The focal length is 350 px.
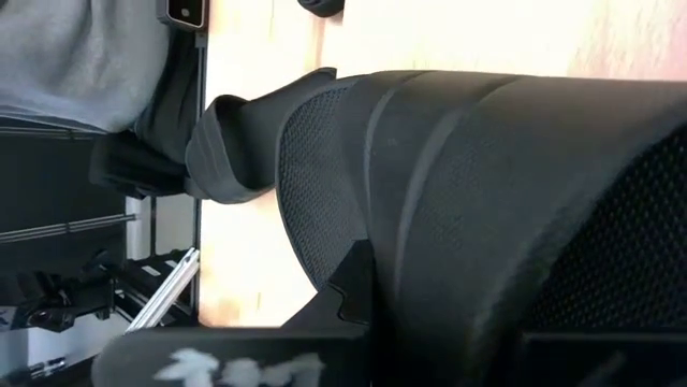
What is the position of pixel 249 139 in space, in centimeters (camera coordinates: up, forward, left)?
(5.8, 36.2, 10.2)

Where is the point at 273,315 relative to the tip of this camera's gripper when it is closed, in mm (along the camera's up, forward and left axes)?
(-136, 334, 105)

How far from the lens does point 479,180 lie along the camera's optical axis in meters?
0.08

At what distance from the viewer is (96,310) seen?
56.5 centimetres

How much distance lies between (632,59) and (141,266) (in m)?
0.69

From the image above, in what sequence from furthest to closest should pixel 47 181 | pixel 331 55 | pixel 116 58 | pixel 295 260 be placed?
pixel 47 181 > pixel 116 58 > pixel 295 260 > pixel 331 55

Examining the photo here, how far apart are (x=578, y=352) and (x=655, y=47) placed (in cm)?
25.8

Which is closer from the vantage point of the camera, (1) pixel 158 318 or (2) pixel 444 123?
(2) pixel 444 123

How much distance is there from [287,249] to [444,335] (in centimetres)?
36.9

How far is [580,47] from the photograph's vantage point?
8.88 inches

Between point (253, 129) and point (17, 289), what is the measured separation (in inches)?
17.46

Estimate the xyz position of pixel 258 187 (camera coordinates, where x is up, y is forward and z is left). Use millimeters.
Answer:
(8, 369, 94)

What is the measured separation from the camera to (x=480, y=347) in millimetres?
45

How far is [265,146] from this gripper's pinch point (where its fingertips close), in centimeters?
27.9

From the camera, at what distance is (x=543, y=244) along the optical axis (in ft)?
0.21

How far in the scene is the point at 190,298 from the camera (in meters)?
0.48

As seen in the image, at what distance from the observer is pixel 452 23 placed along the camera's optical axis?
26.8 centimetres

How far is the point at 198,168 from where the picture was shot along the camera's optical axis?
0.41 m

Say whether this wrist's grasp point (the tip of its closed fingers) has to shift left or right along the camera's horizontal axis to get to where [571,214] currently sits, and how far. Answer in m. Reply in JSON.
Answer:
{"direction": "right", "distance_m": 0.031}

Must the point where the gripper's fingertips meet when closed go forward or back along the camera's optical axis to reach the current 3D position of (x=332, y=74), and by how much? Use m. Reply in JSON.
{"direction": "forward", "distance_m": 0.209}

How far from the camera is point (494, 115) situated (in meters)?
0.09

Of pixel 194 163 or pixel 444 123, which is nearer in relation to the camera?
pixel 444 123

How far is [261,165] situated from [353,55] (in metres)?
0.14

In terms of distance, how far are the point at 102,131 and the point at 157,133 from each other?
5.05 inches

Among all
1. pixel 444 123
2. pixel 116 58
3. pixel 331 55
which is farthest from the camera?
pixel 116 58

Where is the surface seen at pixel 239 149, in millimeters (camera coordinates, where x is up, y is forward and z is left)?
(46, 357, 110)

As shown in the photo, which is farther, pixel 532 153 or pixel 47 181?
pixel 47 181
